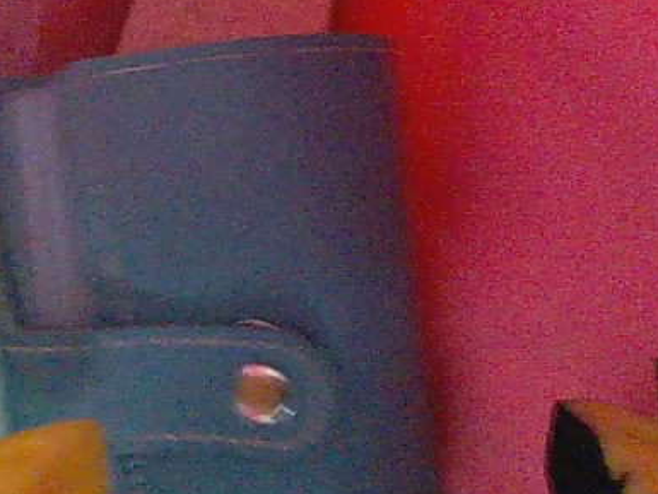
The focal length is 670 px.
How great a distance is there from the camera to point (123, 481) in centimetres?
9.5

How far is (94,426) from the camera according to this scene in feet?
0.290

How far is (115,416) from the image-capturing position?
93 mm

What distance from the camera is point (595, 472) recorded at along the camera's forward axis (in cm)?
7.9

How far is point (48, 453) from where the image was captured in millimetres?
80

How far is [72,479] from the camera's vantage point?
3.20 inches
